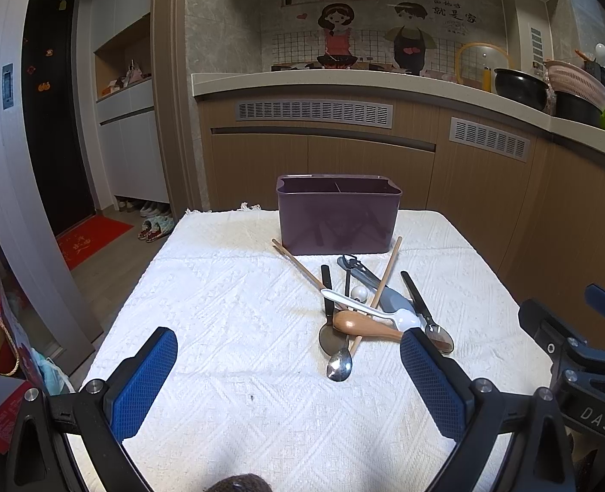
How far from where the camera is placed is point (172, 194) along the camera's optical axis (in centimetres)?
111.1

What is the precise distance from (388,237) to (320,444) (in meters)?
0.319

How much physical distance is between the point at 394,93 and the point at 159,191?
153.3 centimetres

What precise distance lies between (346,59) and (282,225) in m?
1.242

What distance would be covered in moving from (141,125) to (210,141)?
76.1 centimetres

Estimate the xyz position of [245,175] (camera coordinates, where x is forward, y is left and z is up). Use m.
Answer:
(1.069, 0.238, 0.299)

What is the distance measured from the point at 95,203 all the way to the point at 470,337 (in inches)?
100.90

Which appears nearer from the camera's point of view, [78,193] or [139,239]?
[139,239]

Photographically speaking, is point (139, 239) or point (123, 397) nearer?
point (123, 397)

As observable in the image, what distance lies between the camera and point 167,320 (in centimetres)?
29.4

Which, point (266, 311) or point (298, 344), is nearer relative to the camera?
point (298, 344)

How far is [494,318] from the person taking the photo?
0.292 m

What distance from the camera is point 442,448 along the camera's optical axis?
16.0 cm

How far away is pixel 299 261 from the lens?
16.02 inches

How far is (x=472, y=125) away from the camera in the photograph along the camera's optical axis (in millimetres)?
641

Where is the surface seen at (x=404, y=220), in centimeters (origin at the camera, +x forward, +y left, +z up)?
(52.4, -21.3, 5.3)

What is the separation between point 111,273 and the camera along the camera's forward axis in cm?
116.4

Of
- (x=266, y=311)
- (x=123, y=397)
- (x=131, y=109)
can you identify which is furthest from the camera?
(x=131, y=109)

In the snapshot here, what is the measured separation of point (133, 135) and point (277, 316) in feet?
5.800

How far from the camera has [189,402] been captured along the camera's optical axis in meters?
0.204

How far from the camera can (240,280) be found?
366mm

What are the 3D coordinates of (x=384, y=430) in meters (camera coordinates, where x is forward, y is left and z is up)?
(0.186, -0.076, -0.163)

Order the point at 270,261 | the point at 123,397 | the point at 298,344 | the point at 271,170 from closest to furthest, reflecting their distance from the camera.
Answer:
1. the point at 123,397
2. the point at 298,344
3. the point at 270,261
4. the point at 271,170
